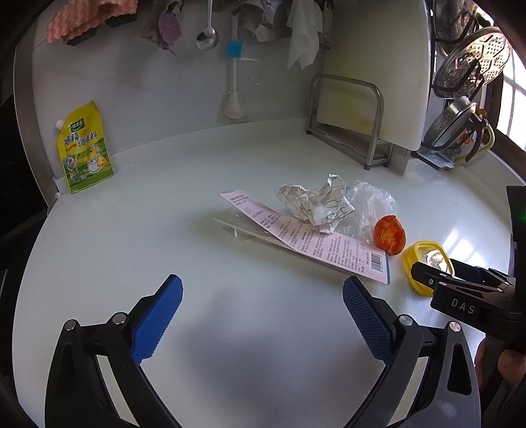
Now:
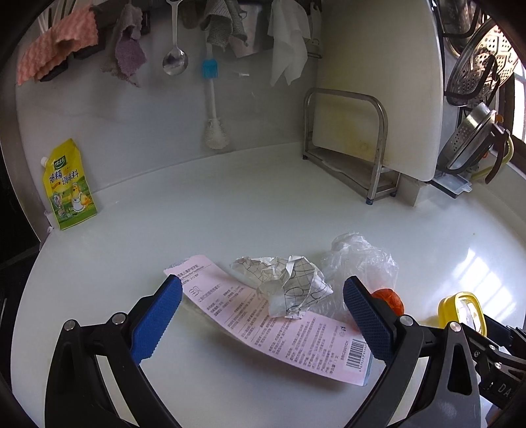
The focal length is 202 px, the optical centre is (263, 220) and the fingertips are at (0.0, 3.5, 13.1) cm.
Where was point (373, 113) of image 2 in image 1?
[372, 97]
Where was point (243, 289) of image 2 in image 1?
[280, 216]
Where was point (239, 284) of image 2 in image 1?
[276, 213]
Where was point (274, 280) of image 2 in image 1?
[315, 196]
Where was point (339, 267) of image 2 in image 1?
[354, 200]
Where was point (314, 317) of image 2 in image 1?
[340, 235]
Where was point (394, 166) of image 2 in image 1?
[388, 138]
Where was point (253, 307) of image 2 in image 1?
[292, 227]
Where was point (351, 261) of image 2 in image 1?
[362, 197]
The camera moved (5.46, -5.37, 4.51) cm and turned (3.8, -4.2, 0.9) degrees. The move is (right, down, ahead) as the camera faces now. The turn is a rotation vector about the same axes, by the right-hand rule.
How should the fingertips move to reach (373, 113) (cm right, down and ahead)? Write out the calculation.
Match in image 1: (372, 97)
Lens distortion: too large to triangulate
Estimated depth: about 23.0 cm
Right of the camera: about 16.0 cm
Down from the camera: about -15.4 cm
Offset = (right, down, depth) - fingertips = (16.0, -15.4, 23.0) - (0.0, 3.5, 13.1) = (16.0, -18.9, 9.9) cm
Between the fingers? no
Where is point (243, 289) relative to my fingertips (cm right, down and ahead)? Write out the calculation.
Match in image 1: (280, 216)
Lens distortion: small
With the camera's turn undone = (280, 216) rotated by (-3.8, 4.2, -0.9) degrees = (295, 229)
Disparity in y = 229 - 289 = -60 px
Pixels from centre = 229 - 220 = 9 px
Depth = (focal length * move down - pixels from centre * move ahead) / disparity = (202 * (-5.37) - 9 * 4.51) / (-60) = (-1084.74 - 40.59) / (-60) = -1125.33 / (-60) = 18.8 cm
Right of the camera: about -1.9 cm
Down from the camera: about 6.6 cm
Offset = (right, down, depth) - fingertips = (-1.9, 6.6, 18.8) - (0.0, 3.5, 13.1) = (-1.9, 3.1, 5.7) cm
Between the fingers? no
